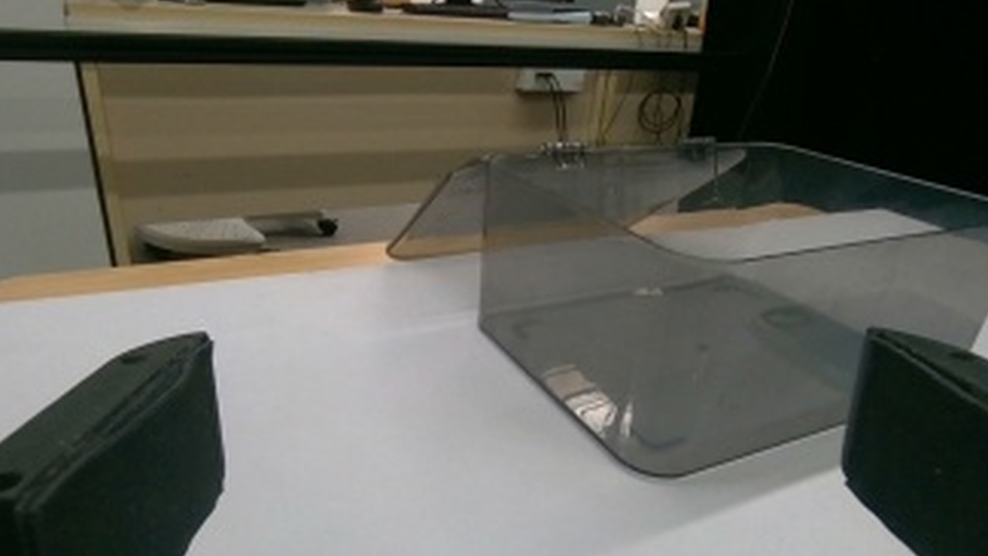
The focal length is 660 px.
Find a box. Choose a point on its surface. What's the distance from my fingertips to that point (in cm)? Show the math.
Where the fingertips would meet: pixel (523, 354), depth ≈ 11.2 cm
Box: pixel (697, 265), depth ≈ 22.6 cm
Forward = object depth − fingertip depth = 22.6 − 11.2 = 11.4 cm
Right of the fingertips ≈ 7.1 cm
Down from the fingertips ≈ -2.4 cm
Distance = √(forward² + right² + down²) = √(11.4² + 7.1² + (-2.4)²) = 13.6 cm
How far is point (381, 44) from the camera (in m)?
1.086
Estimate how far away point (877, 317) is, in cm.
28.6
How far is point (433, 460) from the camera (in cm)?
27.4
